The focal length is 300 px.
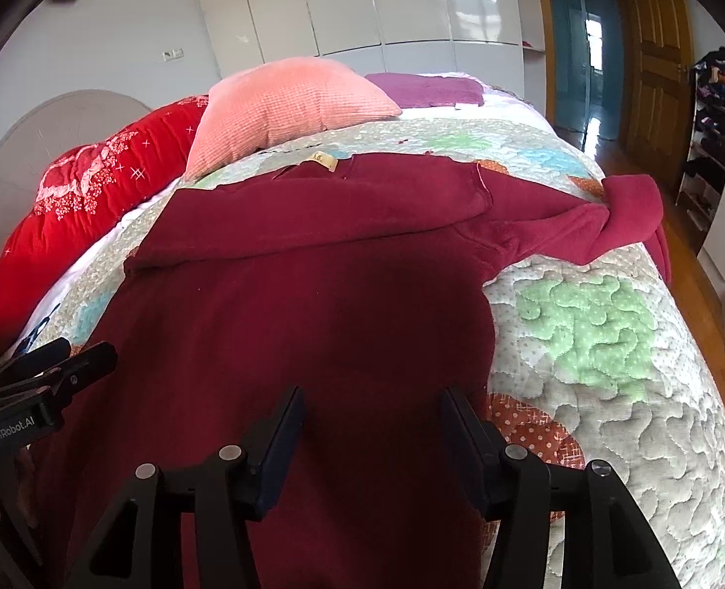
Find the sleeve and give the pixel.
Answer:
(626, 214)

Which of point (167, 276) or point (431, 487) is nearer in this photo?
point (431, 487)

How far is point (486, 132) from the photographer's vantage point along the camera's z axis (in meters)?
0.39

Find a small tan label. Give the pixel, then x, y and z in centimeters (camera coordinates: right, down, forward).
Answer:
(325, 161), at (-4.5, -16.1, 34.0)

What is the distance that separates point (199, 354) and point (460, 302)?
0.16 meters

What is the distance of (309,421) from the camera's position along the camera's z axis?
0.12m

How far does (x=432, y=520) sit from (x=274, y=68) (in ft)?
2.36

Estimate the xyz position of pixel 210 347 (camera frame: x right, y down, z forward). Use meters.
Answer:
(-0.095, 0.032, 0.171)

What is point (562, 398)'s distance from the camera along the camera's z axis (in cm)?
11.4

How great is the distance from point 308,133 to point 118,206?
447mm

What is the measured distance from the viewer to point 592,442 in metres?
0.09

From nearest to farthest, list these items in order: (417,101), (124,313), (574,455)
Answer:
(574,455), (124,313), (417,101)

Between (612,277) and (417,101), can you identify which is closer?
(612,277)

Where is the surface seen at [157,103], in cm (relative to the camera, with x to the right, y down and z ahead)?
(-128.3, -123.3, 129.8)

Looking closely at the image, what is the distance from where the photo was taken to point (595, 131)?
1.96 m

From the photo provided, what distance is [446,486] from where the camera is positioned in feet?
0.32

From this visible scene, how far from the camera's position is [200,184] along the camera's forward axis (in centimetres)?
47.3

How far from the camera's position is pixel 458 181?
24.1cm

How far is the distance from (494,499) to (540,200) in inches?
9.14
